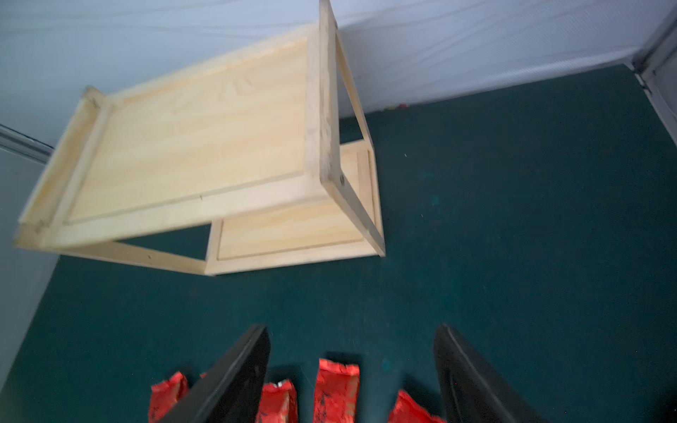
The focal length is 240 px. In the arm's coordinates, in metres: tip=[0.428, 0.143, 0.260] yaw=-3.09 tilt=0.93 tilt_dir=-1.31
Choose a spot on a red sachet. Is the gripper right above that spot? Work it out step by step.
Red sachet: pixel (337, 385)
Where the gripper would land: (396, 331)
Gap right in the image ≈ -0.074 m
Gap up in the image ≈ -0.056 m
Image right, in the arm's axes = (cos(yaw), sin(yaw)) = (cos(-3.09), sin(-3.09)) = (-0.999, -0.052)
Image up, in the arm's axes = (-sin(yaw), cos(yaw)) = (0.052, -0.999)
Move = gap right * image right + gap up * image up = -0.074 * (-0.999, -0.052) + (-0.056) * (0.052, -0.999) = (0.071, 0.060) m
Goal = tip + move = (0.428, 0.143) + (0.071, 0.060) = (0.499, 0.203) m
Distance to move = sqrt(0.071^2 + 0.060^2) = 0.093 m
Lined up (within 0.02 m)? 0.093 >= 0.02, so no
